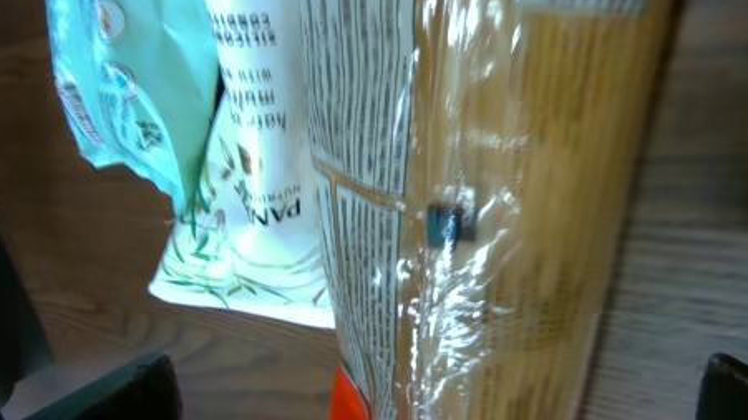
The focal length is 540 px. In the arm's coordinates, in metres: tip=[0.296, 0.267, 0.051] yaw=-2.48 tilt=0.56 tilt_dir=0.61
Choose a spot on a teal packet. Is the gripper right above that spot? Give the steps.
Teal packet: pixel (131, 37)
Where the gripper would land: (493, 318)
Gap right in the image ≈ -0.119 m
Gap up in the image ≈ 0.049 m
Image right, in the arm's axes = (cos(yaw), sin(yaw)) = (cos(-2.48), sin(-2.48)) = (-0.789, -0.614)
Image up, in the arm's axes = (-sin(yaw), cos(yaw)) = (0.614, -0.789)
Move = gap right · image right + gap up · image up = -0.119 · (-0.789, -0.614) + 0.049 · (0.614, -0.789) = (0.124, 0.034) m
New position = tip + move = (0.296, 0.267) + (0.124, 0.034) = (0.420, 0.301) m
Length of the move = √(0.124² + 0.034²) = 0.129 m
Lined up (within 0.02 m)? 0.129 ≥ 0.02, so no
